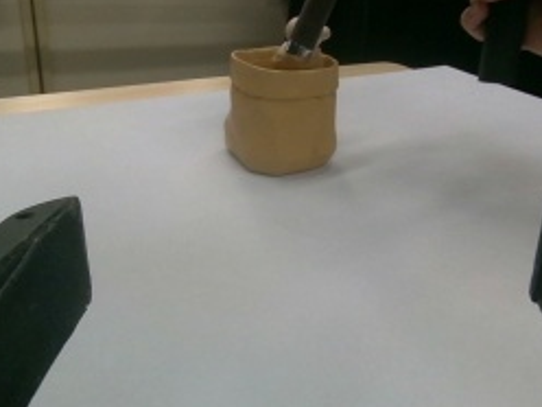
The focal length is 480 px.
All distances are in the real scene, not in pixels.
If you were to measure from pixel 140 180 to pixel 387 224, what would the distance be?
0.164m

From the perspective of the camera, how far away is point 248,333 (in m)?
0.214

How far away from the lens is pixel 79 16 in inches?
54.81

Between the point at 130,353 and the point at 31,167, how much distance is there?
176 mm

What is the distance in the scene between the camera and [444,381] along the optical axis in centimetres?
20.4

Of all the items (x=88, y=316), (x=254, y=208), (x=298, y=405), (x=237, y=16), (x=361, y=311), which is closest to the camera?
(x=298, y=405)

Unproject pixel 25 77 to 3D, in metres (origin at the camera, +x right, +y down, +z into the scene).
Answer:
(-0.734, -0.375, 1.383)

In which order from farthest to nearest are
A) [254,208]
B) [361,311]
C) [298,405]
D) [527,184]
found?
[527,184]
[254,208]
[361,311]
[298,405]

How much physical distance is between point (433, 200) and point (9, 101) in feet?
1.320

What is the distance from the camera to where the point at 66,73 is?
1.450 m

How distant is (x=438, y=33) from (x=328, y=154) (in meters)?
0.975

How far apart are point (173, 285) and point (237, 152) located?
0.136 meters

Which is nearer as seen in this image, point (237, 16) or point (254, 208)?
point (254, 208)

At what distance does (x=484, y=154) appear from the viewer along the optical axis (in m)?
0.424

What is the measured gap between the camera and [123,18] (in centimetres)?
146.8

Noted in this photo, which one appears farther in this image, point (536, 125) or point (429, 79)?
point (429, 79)

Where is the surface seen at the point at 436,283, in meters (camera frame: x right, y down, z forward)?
(0.089, 0.043, 0.260)

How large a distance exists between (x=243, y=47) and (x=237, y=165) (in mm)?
1543

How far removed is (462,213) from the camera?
32.8cm

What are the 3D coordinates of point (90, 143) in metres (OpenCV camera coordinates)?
(-0.135, -0.045, 0.351)

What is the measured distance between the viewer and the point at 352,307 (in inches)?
9.33

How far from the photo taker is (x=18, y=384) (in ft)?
0.225

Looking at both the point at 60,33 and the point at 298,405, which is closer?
the point at 298,405
